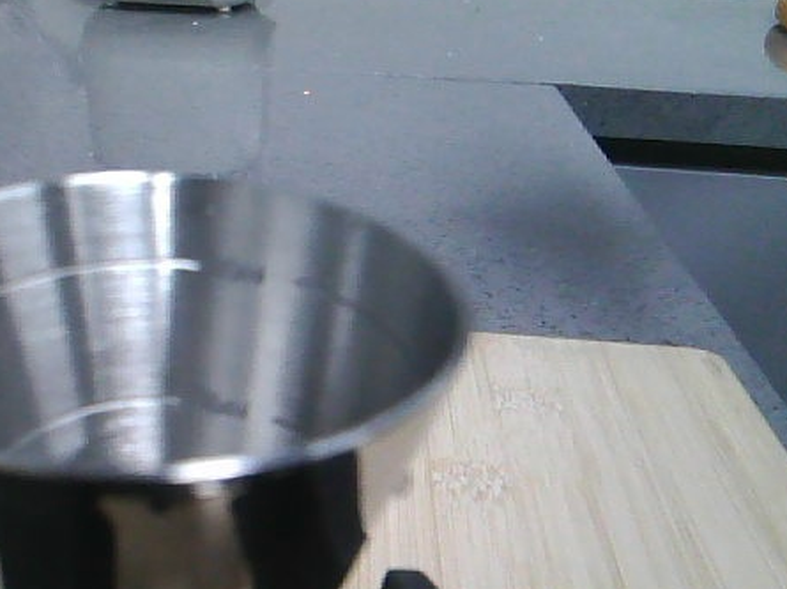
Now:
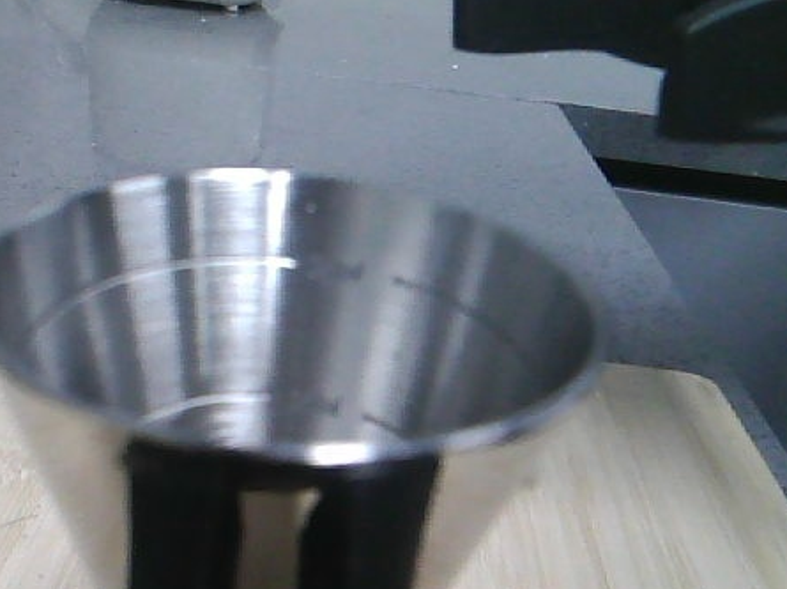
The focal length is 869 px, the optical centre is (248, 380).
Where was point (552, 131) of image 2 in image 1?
[550, 113]
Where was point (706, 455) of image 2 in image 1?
[715, 431]
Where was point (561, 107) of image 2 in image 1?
[559, 88]
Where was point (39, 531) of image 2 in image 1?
hidden
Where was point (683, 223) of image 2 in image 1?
[690, 199]
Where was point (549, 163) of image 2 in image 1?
[548, 146]
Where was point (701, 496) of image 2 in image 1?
[710, 472]
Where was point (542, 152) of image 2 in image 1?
[541, 136]
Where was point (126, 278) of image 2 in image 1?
moved
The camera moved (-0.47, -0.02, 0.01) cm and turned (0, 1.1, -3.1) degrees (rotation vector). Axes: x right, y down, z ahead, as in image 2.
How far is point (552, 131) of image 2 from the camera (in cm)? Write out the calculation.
In image 1: (550, 113)
Lens distortion: small
Without the rotation = (550, 113) rotated by (0, -1.1, 3.1) degrees = (545, 131)
Shift in x = 545 - 552 = -7 px, too small to triangulate
Estimated depth ≈ 62.6 cm
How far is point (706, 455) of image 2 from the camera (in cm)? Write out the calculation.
In image 1: (715, 431)
Lens distortion: small
Without the rotation = (715, 431) rotated by (0, -1.1, 3.1) degrees = (690, 455)
Shift in x = 690 - 706 = -16 px
Pixels from centre = 690 - 248 = 442 px
Depth = (focal length × move right - pixels from centre × move ahead) / shift = (869 × (-0.47) - 442 × 0.01) / (-16) = (-408.43 - 4.42) / (-16) = -412.85 / (-16) = 25.8 cm
